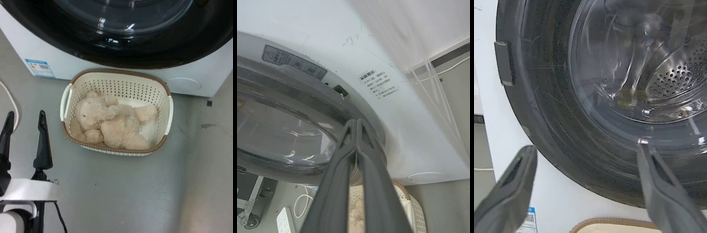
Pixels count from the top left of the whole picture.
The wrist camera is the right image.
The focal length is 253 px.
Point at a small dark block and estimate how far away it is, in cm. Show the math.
Pixel: (503, 64)
Endpoints: (500, 41), (508, 86)
Apparent span = √((508 − 500)² + (86 − 41)²) = 46 px
Actual span ≈ 6.2 cm
Distance from the camera = focal length × actual span ÷ apparent span = 253 × 6.2 ÷ 46 = 34.1 cm
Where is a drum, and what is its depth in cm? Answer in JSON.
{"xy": [694, 67], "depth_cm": 39.4}
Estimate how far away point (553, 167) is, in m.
0.48
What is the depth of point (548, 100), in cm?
38.4
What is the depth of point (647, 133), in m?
0.45
